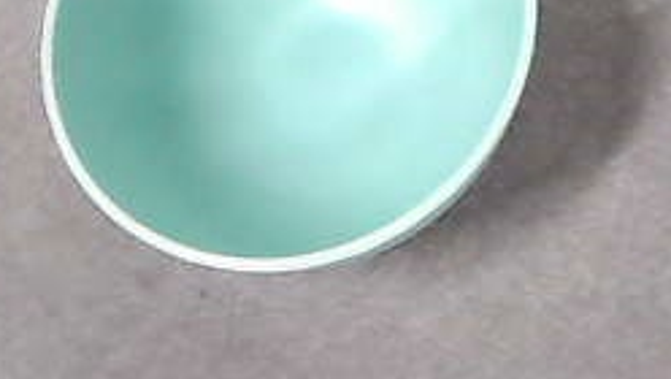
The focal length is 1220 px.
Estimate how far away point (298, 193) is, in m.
0.31
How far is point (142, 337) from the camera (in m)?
0.33
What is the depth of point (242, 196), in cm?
30.9
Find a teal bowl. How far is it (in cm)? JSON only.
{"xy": [290, 28], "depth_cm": 33.1}
